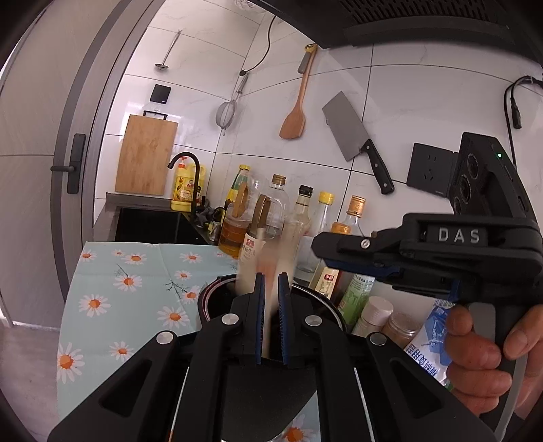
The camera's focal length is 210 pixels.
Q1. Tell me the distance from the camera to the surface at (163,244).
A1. 54.5 cm

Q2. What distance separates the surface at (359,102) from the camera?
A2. 41.5 cm

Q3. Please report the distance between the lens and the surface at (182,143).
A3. 90.7 cm

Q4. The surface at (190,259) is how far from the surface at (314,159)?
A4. 41.9 cm

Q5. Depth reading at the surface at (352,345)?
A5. 7.1 cm

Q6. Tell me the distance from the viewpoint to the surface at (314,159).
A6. 52.6 cm

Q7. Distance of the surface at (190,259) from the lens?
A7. 51.5 cm

